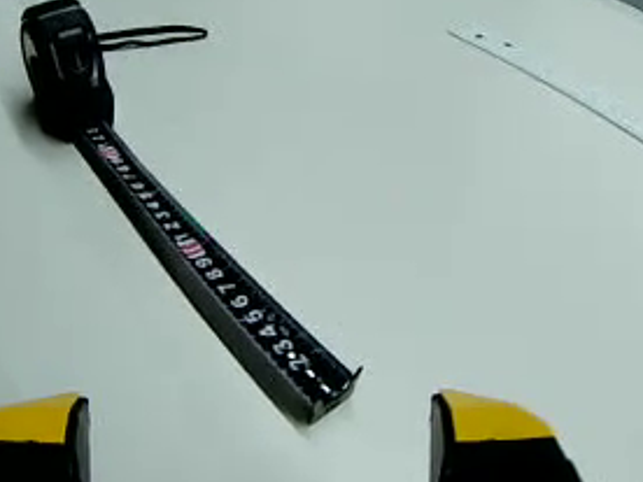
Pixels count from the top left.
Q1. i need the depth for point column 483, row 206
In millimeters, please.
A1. Somewhere near 295 mm.

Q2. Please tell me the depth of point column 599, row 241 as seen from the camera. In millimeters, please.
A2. Close to 284 mm.

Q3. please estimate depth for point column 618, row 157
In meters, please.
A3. Roughly 0.357 m from the viewpoint.

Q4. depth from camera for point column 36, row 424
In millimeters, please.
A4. Depth: 83 mm.

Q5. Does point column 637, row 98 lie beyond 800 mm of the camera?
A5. nope

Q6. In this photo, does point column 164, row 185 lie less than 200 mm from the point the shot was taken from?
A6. nope

